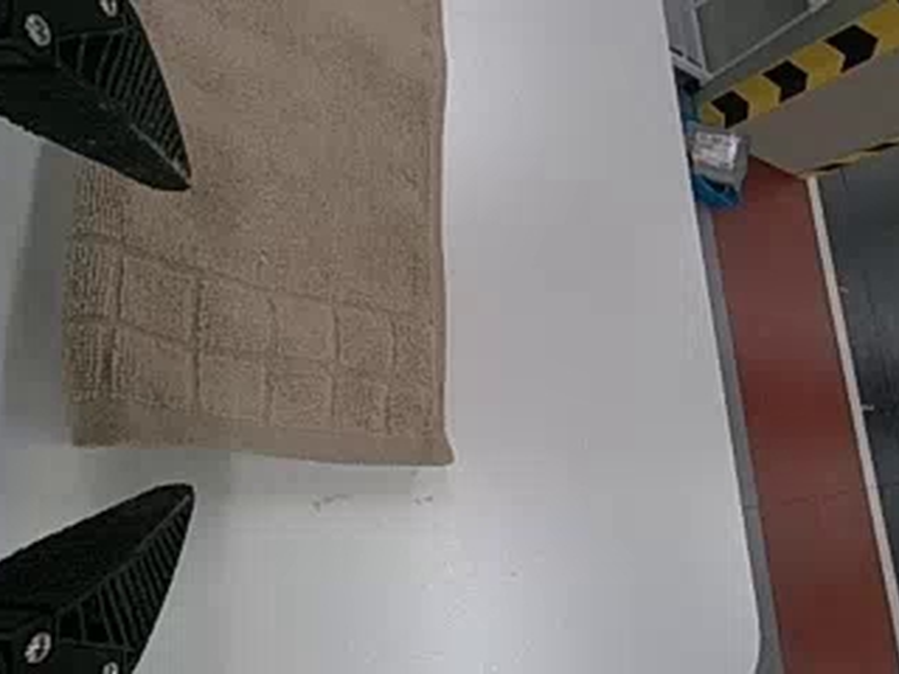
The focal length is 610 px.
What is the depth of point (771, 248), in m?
2.40
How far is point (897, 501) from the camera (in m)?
2.57
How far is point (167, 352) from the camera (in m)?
0.23
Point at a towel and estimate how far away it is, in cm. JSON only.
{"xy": [254, 310], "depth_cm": 26.0}
